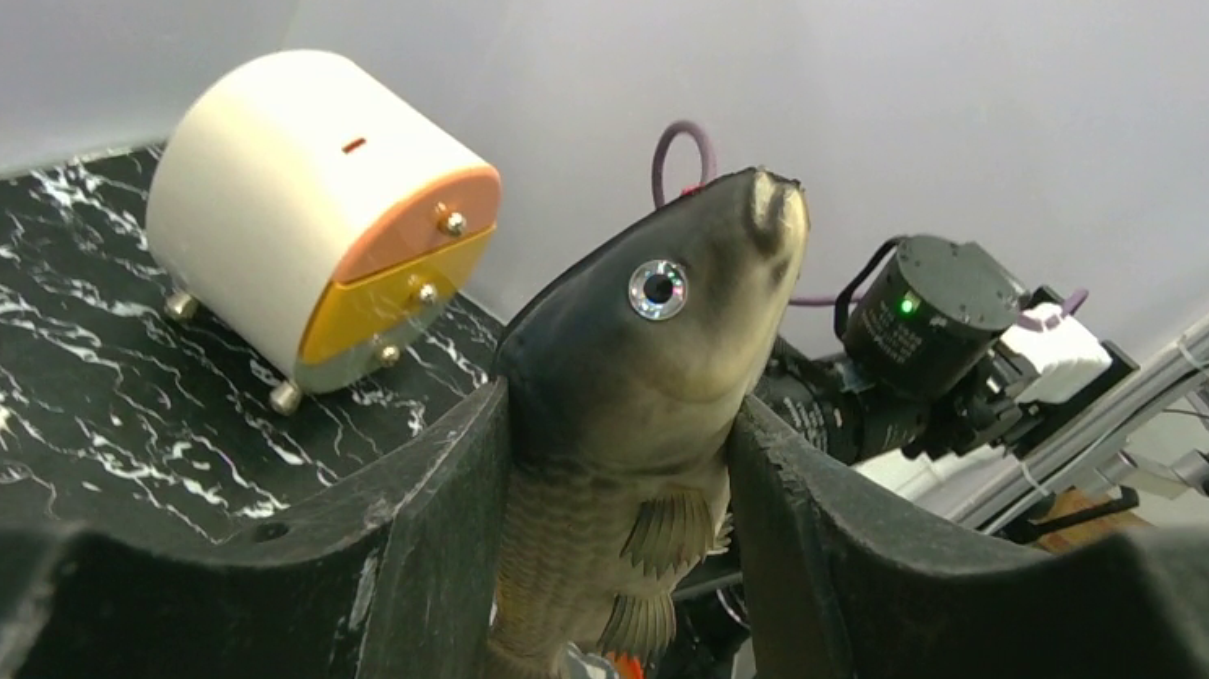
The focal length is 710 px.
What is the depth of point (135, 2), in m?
0.65
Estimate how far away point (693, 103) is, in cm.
76.4
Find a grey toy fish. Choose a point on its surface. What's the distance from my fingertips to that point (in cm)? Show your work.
Where the fingertips would meet: at (618, 407), depth ~ 14.9 cm
Grey toy fish: at (632, 353), depth ~ 12.0 cm
Ahead = object depth - fingertip depth = 12.0 - 14.9 = -2.9 cm
Right of the fingertips ~ 0.3 cm
Down from the fingertips ~ -1.3 cm
Straight-line distance = sqrt(ahead**2 + right**2 + down**2) = sqrt((-2.9)**2 + 0.3**2 + (-1.3)**2) = 3.2 cm
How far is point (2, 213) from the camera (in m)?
0.59
